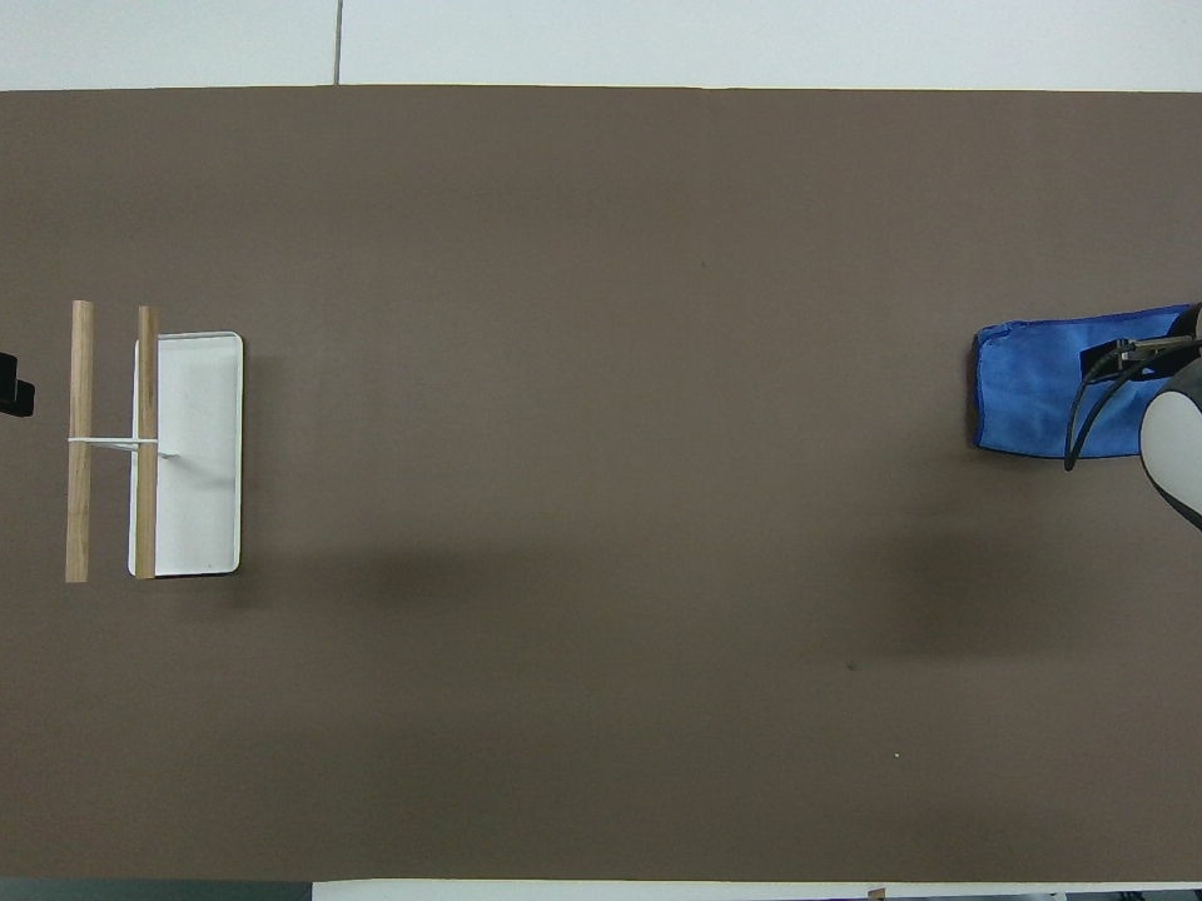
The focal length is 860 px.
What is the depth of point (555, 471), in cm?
85.2
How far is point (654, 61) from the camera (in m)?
0.907
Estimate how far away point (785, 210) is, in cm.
88.4
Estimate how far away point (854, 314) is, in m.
0.874
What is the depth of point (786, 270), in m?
0.876
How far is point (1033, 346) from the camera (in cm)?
85.6
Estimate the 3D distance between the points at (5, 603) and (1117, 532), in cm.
109.6
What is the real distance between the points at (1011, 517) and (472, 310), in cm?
58.0
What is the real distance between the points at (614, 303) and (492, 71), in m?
0.282
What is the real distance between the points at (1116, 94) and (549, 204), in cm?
60.3
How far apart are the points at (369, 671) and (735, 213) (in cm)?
58.3
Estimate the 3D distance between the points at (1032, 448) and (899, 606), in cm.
20.4
